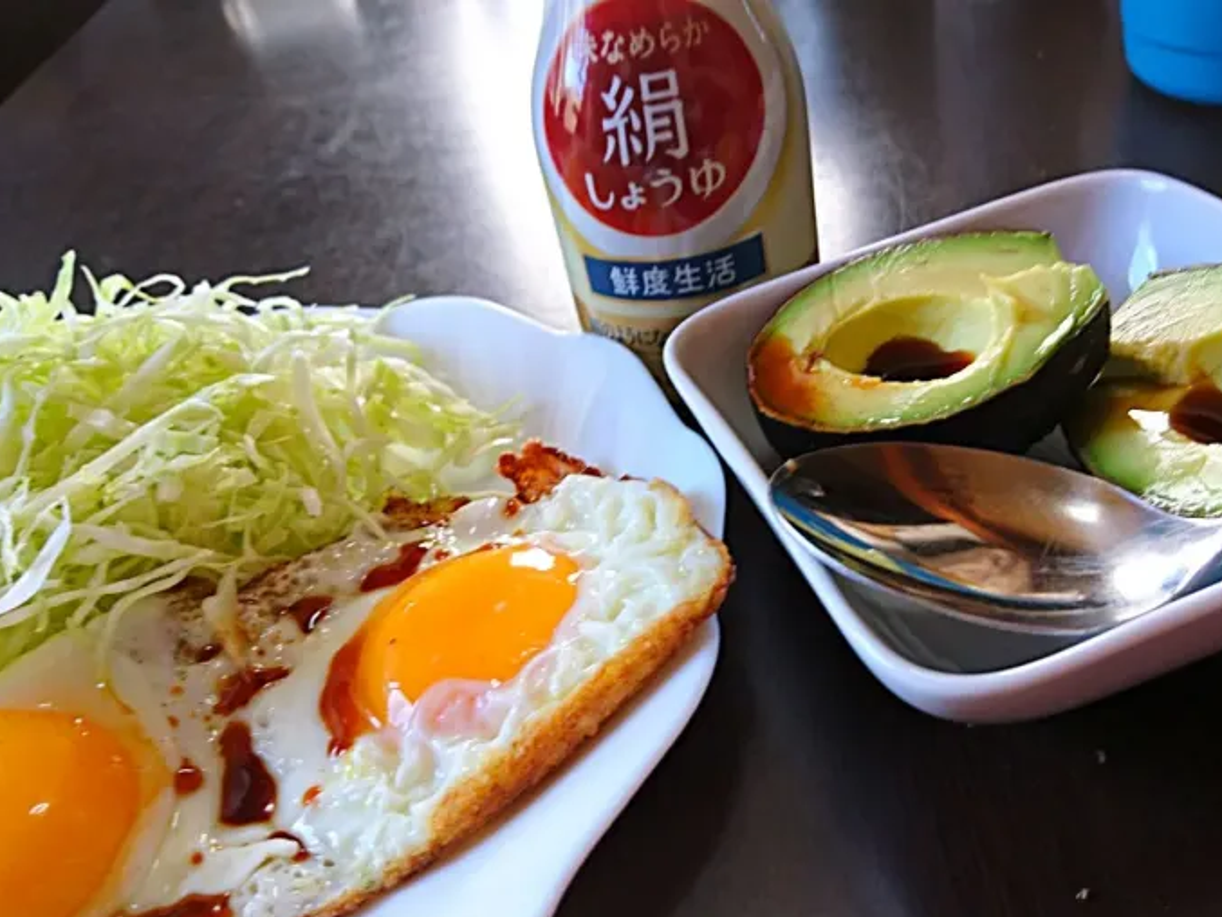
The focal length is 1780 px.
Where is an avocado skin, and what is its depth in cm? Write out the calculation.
Location: (986, 417)
Endpoints: (784, 457), (1101, 370)
Span in the image = √((1101 - 784)² + (457 - 370)²) = 329 px
Actual span ≈ 6.8 cm
Depth = focal length · actual span / span in the image = 1780 · 6.8 / 329 = 36.8 cm
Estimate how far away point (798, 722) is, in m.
0.38
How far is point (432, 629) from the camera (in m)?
0.40
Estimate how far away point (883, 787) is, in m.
0.36
